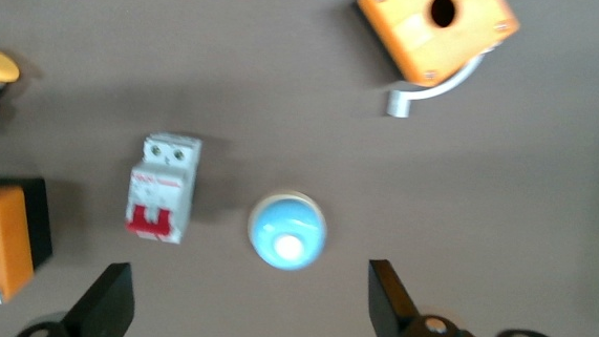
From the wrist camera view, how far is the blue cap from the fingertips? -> approx 16.1cm
